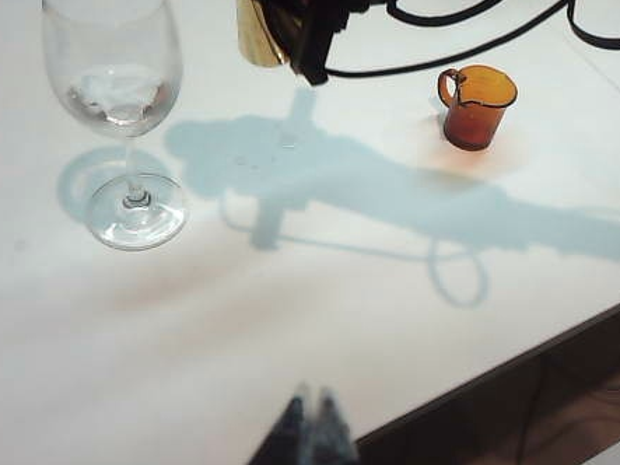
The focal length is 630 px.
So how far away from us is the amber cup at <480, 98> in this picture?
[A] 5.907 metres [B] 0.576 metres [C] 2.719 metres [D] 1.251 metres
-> B
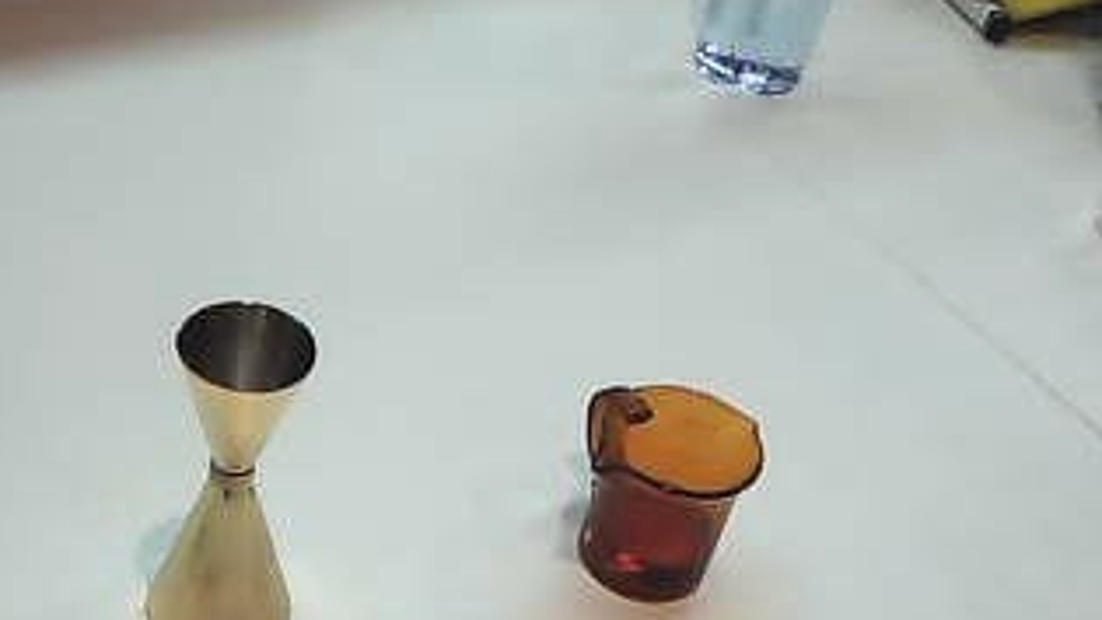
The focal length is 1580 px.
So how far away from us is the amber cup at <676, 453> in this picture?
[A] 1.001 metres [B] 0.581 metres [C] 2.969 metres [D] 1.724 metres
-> B
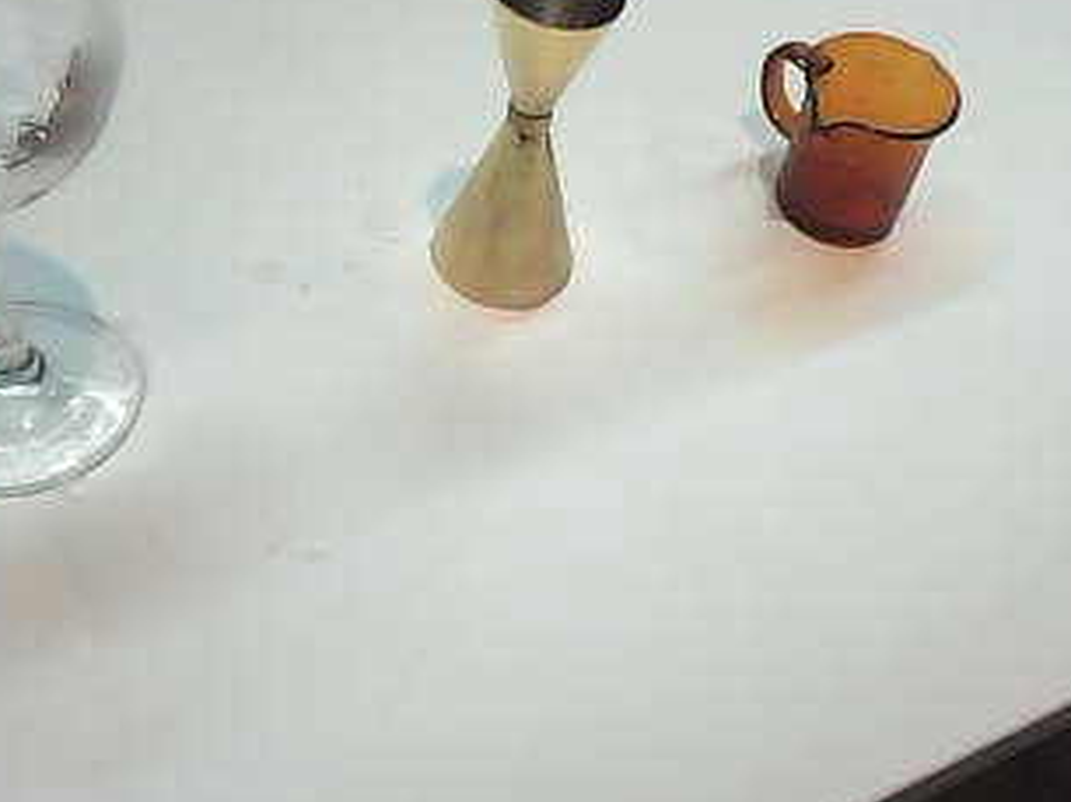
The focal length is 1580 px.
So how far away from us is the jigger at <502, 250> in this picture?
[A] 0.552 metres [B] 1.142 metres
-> A
